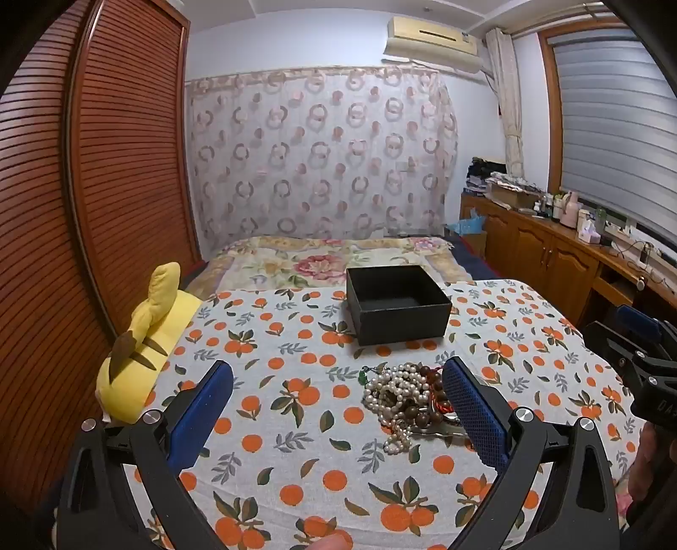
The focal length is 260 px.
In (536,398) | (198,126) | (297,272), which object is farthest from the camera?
(198,126)

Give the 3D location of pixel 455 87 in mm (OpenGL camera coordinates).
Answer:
(1056, 1803, -1645)

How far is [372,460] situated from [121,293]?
86.6cm

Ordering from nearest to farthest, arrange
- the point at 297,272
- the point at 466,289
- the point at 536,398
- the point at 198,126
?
the point at 536,398 < the point at 466,289 < the point at 297,272 < the point at 198,126

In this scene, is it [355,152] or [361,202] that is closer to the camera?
[355,152]

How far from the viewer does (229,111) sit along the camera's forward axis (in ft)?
5.36

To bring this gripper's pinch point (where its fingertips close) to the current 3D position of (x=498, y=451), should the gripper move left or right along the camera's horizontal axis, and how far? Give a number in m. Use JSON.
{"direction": "right", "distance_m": 0.048}

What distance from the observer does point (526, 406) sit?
22.7cm

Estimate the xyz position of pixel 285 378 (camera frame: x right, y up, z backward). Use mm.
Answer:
(-63, -107, -294)

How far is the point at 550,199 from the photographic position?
1.38m

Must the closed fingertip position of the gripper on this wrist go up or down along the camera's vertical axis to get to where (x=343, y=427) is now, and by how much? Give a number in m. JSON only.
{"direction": "down", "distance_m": 0.105}

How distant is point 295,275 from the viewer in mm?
1167

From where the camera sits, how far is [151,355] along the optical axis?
439 mm

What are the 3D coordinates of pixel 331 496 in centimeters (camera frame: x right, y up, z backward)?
(-0.6, -17.6, -16.8)

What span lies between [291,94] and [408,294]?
6.674 feet

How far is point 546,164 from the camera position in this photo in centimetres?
138.8

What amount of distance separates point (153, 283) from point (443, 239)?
158.2 centimetres

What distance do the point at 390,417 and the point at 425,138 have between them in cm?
225.8

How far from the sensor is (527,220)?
1359mm

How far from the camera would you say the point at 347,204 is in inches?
83.73

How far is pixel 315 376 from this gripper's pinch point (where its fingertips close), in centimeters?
18.3

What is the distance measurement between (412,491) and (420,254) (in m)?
1.31

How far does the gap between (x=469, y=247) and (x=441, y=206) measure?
88.2 centimetres

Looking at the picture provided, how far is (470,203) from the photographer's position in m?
2.04

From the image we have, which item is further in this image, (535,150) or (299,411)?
(535,150)

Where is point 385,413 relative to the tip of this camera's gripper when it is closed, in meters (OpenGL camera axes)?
(0.048, -0.092, -0.111)

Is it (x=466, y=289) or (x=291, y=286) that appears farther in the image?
(x=291, y=286)
